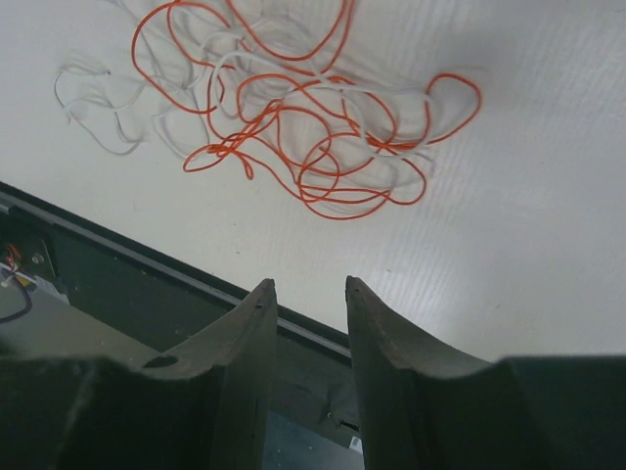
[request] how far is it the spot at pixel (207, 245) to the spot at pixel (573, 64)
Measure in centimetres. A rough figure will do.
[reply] 29 centimetres
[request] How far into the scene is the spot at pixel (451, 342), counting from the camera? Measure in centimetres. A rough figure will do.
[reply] 30 centimetres
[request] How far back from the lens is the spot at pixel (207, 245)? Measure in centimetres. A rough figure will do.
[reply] 35 centimetres
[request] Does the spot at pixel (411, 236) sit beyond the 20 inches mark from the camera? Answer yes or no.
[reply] No
